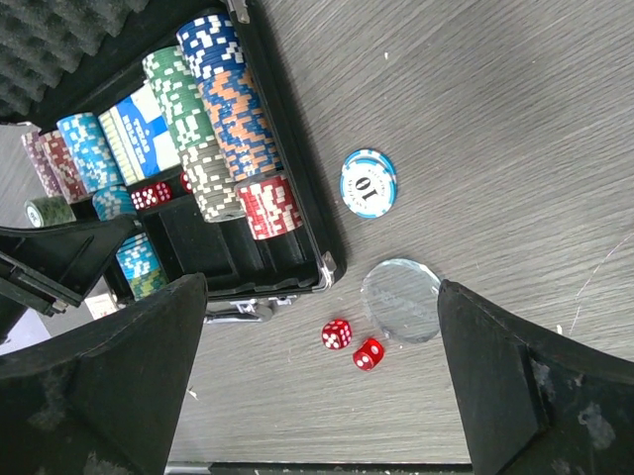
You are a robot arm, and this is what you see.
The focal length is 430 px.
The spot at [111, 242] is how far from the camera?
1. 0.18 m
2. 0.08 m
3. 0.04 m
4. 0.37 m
4
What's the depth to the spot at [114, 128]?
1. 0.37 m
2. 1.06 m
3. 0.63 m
1
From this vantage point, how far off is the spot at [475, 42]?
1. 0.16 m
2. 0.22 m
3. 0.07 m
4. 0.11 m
2
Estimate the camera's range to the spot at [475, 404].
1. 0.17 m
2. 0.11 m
2
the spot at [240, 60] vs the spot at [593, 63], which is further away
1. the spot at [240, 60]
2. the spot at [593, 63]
1
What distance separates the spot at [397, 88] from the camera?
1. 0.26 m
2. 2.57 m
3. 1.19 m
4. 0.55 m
1
